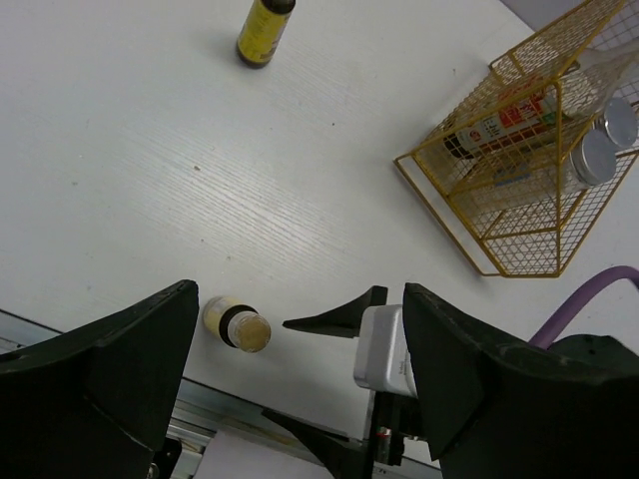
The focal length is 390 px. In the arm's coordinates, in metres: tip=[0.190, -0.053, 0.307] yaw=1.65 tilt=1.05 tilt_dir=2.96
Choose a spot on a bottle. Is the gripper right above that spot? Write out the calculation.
Bottle: at (267, 19)
Going straight down, the gripper lands at: (193, 287)
Gap right in the picture ≈ 0.047 m
Gap up in the picture ≈ 0.261 m
Picture right, in the arm's axes = (cos(yaw), sin(yaw)) = (cos(1.65), sin(1.65)) = (-0.079, 0.997)
Picture up, in the arm's axes = (-sin(yaw), cos(yaw)) = (-0.997, -0.079)
Move = gap right × picture right + gap up × picture up = 0.047 × (-0.079, 0.997) + 0.261 × (-0.997, -0.079) = (-0.264, 0.026) m
New position = tip + move = (0.190, -0.053) + (-0.264, 0.026) = (-0.074, -0.027) m
Length of the move = √((-0.264)² + 0.026²) = 0.265 m
Lined up (within 0.02 m)? 0.265 ≥ 0.02, so no
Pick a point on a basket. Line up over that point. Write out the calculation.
Basket: at (506, 187)
Going straight down, the gripper lands at: (193, 287)
Gap right in the picture ≈ 0.332 m
Gap up in the picture ≈ 0.117 m
Picture right, in the arm's axes = (cos(yaw), sin(yaw)) = (cos(1.65), sin(1.65)) = (-0.079, 0.997)
Picture up, in the arm's axes = (-sin(yaw), cos(yaw)) = (-0.997, -0.079)
Move = gap right × picture right + gap up × picture up = 0.332 × (-0.079, 0.997) + 0.117 × (-0.997, -0.079) = (-0.143, 0.322) m
New position = tip + move = (0.190, -0.053) + (-0.143, 0.322) = (0.047, 0.269) m
Length of the move = √((-0.143)² + 0.322²) = 0.352 m
Lined up already (within 0.02 m)? 0.352 ≥ 0.02, so no
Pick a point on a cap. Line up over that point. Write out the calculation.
Cap: at (593, 159)
Going straight down, the gripper lands at: (193, 287)
Gap right in the picture ≈ 0.361 m
Gap up in the picture ≈ 0.130 m
Picture right, in the arm's axes = (cos(yaw), sin(yaw)) = (cos(1.65), sin(1.65)) = (-0.079, 0.997)
Picture up, in the arm's axes = (-sin(yaw), cos(yaw)) = (-0.997, -0.079)
Move = gap right × picture right + gap up × picture up = 0.361 × (-0.079, 0.997) + 0.130 × (-0.997, -0.079) = (-0.158, 0.350) m
New position = tip + move = (0.190, -0.053) + (-0.158, 0.350) = (0.032, 0.297) m
Length of the move = √((-0.158)² + 0.350²) = 0.384 m
Lined up already (within 0.02 m)? 0.384 ≥ 0.02, so no
